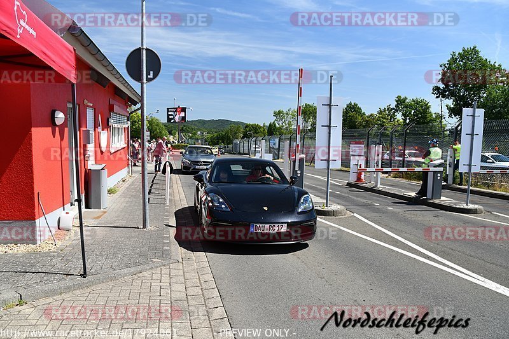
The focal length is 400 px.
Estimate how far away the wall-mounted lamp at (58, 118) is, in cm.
663.7
